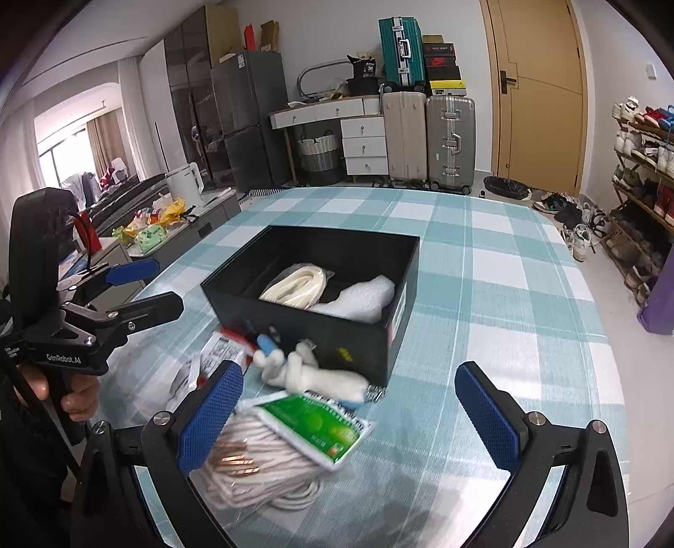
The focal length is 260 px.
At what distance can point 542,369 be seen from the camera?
17.9cm

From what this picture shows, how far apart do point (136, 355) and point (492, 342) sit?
0.41 meters

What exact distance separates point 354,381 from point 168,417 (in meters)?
0.14

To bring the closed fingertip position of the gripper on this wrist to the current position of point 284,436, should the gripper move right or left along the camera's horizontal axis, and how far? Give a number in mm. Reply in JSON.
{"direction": "left", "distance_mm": 39}

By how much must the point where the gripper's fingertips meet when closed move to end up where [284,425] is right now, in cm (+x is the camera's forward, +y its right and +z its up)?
(0.5, -3.9, -4.2)

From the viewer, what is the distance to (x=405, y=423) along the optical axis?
17.1 cm

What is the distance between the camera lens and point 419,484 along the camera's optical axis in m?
0.13

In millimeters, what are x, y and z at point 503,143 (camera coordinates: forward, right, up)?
(1639, 1299, 1257)

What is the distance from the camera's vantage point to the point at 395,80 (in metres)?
1.33

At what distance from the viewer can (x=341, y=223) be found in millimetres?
436

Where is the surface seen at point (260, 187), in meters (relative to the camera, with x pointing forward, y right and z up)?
(2.238, -0.861, 1.004)

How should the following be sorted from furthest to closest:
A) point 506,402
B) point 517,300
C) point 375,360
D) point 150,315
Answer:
point 517,300
point 375,360
point 150,315
point 506,402

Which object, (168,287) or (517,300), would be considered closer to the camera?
(517,300)

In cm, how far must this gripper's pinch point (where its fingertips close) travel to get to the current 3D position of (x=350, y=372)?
6.7

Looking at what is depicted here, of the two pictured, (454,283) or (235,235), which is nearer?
(454,283)

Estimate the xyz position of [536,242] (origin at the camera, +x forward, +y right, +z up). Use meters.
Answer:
(0.337, 0.305, 0.081)

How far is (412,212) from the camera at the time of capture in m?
0.45

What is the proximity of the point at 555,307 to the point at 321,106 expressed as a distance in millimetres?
2007

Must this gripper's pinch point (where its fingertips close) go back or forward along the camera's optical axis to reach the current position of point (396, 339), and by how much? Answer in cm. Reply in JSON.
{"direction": "forward", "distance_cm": 5.9}

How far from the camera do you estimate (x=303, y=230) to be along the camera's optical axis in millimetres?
273

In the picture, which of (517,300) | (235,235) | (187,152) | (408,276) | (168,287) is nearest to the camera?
(408,276)

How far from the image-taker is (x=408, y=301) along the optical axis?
0.732 ft

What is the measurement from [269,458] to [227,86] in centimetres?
264.1

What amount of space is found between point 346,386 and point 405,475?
0.08 meters

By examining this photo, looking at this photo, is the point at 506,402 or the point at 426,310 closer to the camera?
the point at 506,402

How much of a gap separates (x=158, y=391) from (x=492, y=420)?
28.7 centimetres

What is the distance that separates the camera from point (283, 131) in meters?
1.98
